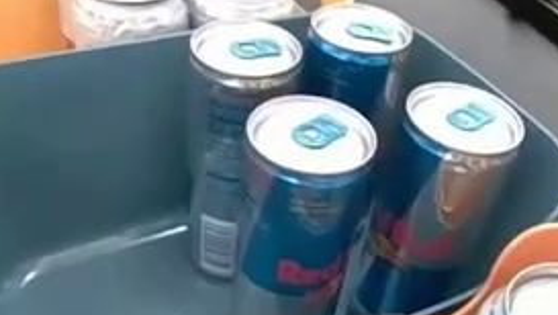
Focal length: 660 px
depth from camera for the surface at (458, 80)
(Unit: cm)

36.1 centimetres

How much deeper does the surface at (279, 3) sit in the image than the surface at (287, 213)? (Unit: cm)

15.9 centimetres

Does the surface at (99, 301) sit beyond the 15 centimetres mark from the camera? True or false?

True

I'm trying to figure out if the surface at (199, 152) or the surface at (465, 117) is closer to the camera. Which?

The surface at (465, 117)

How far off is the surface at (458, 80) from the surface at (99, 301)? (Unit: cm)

22.9 centimetres

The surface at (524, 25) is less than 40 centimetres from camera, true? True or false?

False

